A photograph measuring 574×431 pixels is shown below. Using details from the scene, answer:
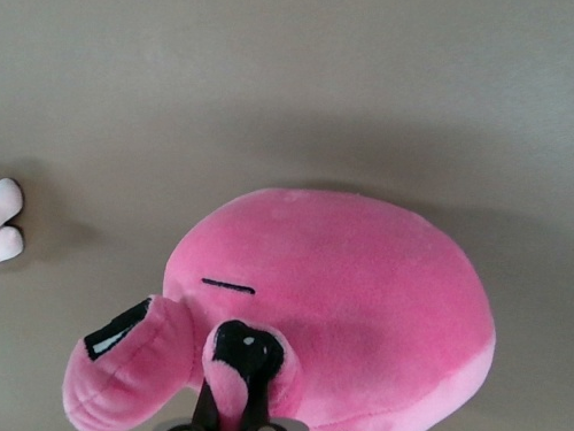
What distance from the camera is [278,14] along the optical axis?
0.348m

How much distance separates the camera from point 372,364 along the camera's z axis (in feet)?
0.599

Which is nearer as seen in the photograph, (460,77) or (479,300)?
(479,300)

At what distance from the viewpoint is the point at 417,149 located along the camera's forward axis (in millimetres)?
329

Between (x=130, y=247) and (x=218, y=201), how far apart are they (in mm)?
120

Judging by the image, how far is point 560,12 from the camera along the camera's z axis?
0.284m

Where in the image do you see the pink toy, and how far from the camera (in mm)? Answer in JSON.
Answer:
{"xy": [354, 292], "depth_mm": 201}

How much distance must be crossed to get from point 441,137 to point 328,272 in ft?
0.547

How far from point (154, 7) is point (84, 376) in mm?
333

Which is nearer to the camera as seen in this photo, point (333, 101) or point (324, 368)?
point (324, 368)

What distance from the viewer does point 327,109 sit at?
1.141ft

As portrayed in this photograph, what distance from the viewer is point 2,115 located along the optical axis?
484mm

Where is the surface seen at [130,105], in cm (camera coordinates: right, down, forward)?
(-14.8, -10.4, 41.6)

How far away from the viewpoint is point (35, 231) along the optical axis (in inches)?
19.70

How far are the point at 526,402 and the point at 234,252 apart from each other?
10.44 inches

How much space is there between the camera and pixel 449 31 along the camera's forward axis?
30.8cm

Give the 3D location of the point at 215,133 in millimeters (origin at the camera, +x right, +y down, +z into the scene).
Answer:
(-63, -71, 388)
